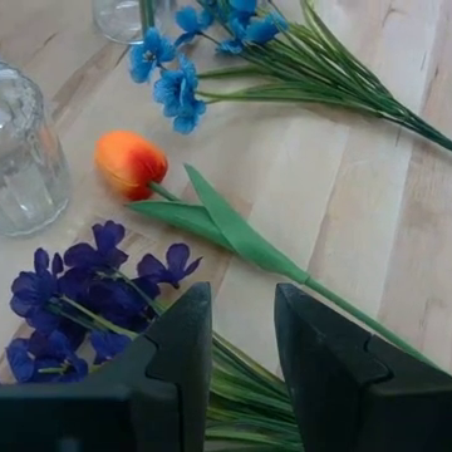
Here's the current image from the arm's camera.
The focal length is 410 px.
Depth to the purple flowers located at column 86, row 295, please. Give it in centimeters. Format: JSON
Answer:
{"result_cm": 19.3}
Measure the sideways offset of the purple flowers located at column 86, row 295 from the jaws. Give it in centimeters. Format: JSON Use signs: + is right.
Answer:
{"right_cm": -6.9}
